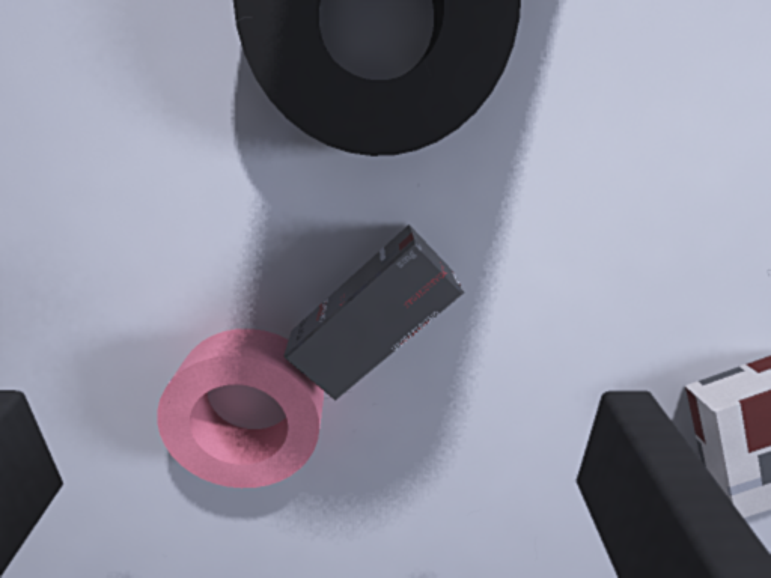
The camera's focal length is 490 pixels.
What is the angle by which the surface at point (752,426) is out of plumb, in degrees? 90
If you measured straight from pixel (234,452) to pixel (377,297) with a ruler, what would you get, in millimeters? 79
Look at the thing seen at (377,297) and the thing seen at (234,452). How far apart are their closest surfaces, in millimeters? 3
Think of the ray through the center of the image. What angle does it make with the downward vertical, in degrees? 22
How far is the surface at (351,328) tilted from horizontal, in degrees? 0
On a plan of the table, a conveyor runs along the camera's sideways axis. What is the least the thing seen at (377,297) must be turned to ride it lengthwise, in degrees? 43
